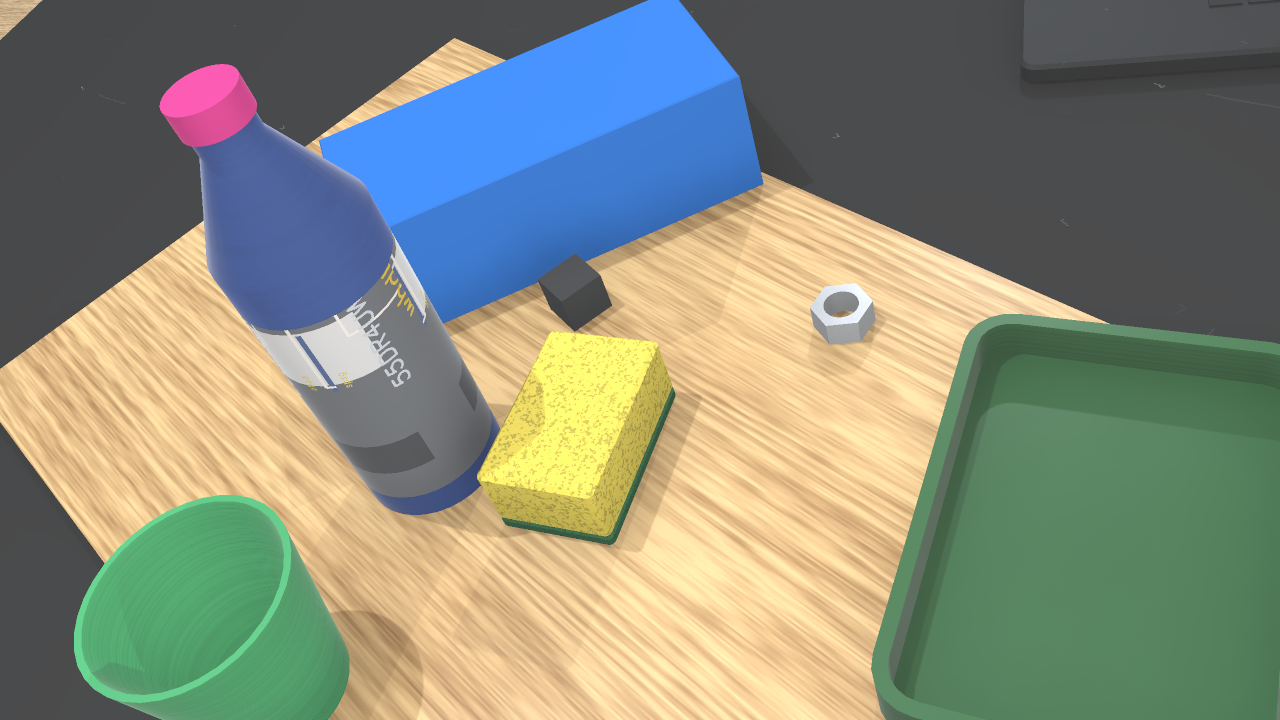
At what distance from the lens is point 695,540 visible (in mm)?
494

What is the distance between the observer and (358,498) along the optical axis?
558mm

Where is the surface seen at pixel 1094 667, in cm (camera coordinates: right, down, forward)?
(16.3, 11.0, 41.2)

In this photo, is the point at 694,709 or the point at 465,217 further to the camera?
the point at 465,217

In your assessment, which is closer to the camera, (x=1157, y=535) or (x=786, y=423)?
(x=1157, y=535)

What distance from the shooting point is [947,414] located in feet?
1.561

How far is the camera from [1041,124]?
24.14 inches

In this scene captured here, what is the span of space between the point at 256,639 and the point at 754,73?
454 millimetres

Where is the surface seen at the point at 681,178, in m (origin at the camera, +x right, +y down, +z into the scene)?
(0.022, -0.097, 0.612)

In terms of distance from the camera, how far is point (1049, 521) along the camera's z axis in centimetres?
45.4

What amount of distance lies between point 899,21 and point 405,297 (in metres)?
0.392

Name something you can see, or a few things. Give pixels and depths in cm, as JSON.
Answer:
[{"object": "nut", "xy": [838, 303], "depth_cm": 55.4}, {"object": "sponge", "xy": [579, 436], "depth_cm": 49.6}]

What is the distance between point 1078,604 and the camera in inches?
16.90

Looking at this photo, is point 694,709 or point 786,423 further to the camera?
point 786,423

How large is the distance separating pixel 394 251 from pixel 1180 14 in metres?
0.448

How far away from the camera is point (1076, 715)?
15.87 inches

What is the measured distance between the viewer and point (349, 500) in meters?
0.558

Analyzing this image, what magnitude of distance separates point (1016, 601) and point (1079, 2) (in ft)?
1.253
